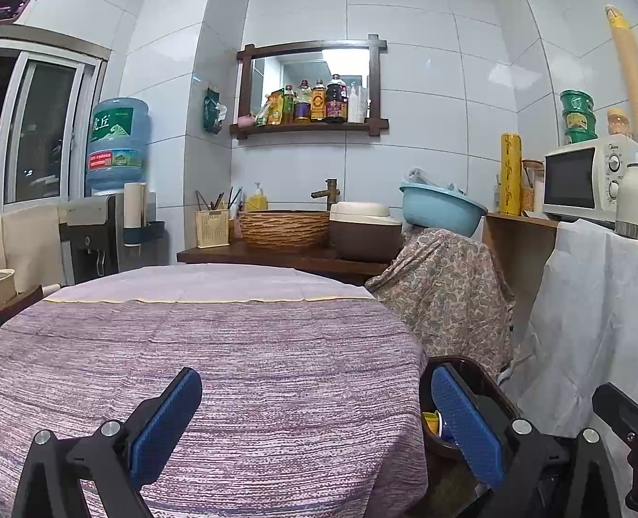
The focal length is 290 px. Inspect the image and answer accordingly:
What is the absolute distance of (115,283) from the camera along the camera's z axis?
0.572 meters

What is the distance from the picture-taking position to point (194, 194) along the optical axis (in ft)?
3.683

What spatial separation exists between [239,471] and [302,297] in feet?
1.320

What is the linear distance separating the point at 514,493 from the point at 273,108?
57.35 inches

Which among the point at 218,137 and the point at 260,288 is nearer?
the point at 260,288

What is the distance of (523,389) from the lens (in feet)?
2.005

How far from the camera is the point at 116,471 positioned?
4.3 centimetres

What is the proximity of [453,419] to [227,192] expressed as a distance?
58.08 inches

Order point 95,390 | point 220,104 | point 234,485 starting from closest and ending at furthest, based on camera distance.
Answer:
1. point 234,485
2. point 95,390
3. point 220,104

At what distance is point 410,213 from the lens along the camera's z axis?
1006mm

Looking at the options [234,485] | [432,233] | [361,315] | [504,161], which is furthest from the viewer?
[504,161]

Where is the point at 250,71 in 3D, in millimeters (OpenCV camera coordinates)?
(-360, -1023, 1278)

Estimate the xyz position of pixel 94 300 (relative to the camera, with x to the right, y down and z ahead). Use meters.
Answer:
(-0.470, 0.074, 0.460)

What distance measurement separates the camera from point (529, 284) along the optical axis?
1015 mm

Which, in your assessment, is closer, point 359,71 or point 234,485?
point 234,485

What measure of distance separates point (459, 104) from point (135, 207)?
148.5 centimetres

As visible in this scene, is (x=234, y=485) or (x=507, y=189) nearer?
(x=234, y=485)

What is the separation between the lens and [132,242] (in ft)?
2.951

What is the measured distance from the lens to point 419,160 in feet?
4.088

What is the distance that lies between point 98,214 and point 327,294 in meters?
0.899

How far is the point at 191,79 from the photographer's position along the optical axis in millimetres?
954

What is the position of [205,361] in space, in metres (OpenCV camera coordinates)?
(-0.140, 0.123, 0.315)

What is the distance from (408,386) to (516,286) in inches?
46.85
